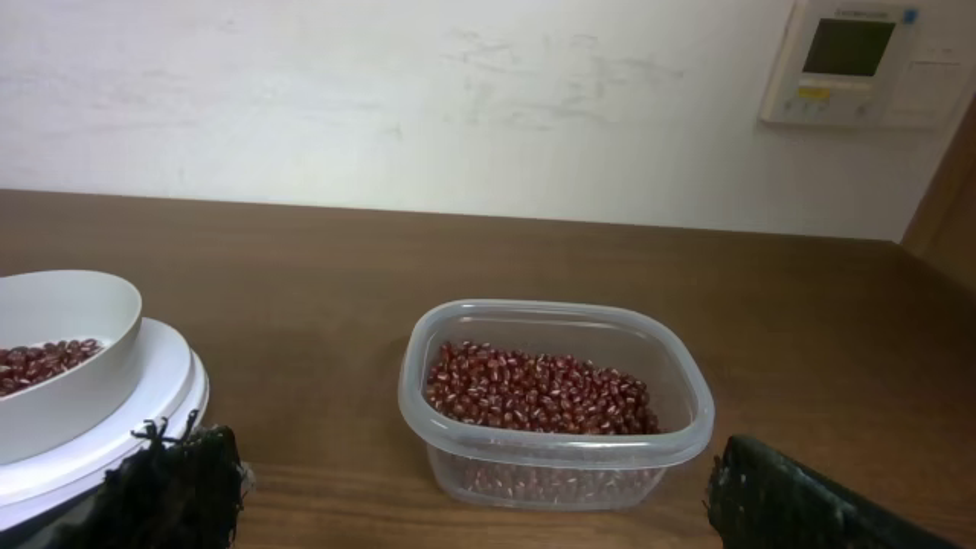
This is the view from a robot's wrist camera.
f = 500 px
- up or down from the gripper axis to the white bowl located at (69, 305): down
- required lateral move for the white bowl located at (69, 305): left
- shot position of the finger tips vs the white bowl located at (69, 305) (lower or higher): lower
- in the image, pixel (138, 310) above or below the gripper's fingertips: above
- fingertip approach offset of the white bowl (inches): 7.4
